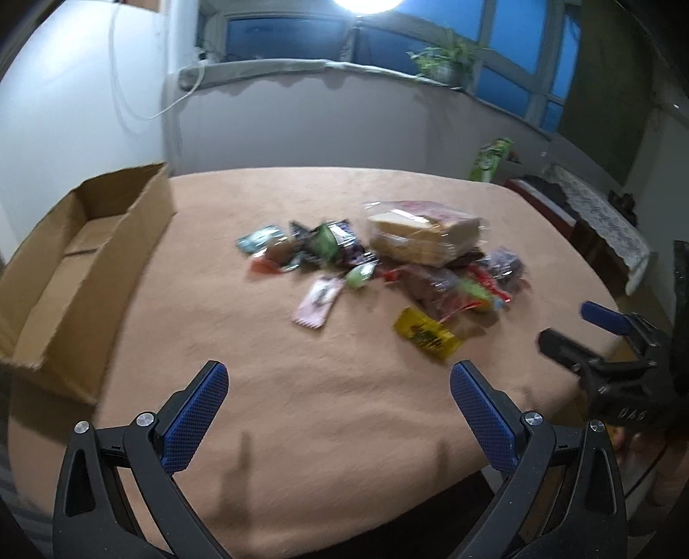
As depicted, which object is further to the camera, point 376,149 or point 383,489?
point 376,149

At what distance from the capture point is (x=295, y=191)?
0.319m

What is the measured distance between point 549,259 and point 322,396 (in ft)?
1.245

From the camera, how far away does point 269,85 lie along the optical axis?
556mm

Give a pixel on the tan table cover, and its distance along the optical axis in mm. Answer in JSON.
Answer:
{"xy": [327, 452], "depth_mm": 125}

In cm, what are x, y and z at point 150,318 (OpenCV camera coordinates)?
(-14.5, 2.4, 16.5)

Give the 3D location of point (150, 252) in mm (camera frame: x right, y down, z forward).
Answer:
(-183, -34, 209)

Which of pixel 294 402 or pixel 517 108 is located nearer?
pixel 294 402

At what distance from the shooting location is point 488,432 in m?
0.068

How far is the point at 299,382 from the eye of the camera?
15.3cm

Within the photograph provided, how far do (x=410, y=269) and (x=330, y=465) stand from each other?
153 millimetres

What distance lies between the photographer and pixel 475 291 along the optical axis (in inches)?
7.69

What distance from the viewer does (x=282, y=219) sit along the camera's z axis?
0.273 m

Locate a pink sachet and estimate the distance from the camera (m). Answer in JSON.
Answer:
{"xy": [318, 301], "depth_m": 0.196}

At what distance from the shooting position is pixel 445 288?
0.624 ft

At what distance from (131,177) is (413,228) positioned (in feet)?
1.049

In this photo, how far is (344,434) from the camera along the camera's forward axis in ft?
0.439

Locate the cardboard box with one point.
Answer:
[82,258]

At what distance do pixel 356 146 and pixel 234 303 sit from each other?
734 millimetres

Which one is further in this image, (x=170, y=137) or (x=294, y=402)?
(x=170, y=137)

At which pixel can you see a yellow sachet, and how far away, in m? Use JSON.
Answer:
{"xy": [426, 333], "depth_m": 0.174}
